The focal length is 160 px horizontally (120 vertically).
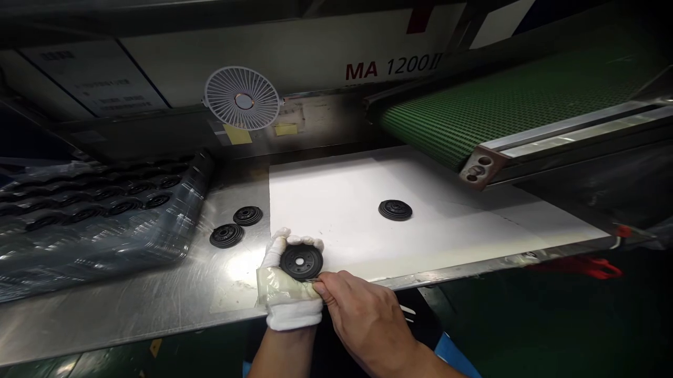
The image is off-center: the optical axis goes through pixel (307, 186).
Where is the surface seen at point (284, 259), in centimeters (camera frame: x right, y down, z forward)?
(-3.4, 14.2, 24.2)

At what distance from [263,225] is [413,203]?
0.337m

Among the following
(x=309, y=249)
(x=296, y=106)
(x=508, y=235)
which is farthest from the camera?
(x=296, y=106)

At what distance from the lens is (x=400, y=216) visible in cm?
33.2

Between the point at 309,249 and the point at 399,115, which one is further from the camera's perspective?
the point at 399,115

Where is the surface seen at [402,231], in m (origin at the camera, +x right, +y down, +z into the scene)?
(0.179, 0.111, 0.312)

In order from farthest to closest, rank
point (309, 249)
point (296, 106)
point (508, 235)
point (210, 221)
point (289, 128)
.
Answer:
point (289, 128), point (296, 106), point (210, 221), point (508, 235), point (309, 249)

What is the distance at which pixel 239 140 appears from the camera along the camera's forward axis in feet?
1.794

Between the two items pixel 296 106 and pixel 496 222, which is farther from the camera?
pixel 296 106

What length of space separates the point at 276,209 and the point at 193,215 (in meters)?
0.191

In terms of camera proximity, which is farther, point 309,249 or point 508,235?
point 508,235

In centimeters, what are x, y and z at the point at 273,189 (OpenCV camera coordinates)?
(-9.5, 1.2, 45.0)

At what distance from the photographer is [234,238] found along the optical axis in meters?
0.320

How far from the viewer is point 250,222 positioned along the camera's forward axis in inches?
14.21

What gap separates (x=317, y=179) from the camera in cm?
46.5

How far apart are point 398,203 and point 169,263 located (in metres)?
0.465

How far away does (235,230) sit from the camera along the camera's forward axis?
0.333m

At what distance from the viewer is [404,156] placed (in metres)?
0.525

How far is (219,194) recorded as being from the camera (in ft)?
1.531

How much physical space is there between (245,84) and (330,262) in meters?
0.473

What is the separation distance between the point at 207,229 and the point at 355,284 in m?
0.351

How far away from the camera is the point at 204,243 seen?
33.8cm

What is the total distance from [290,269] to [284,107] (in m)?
0.538
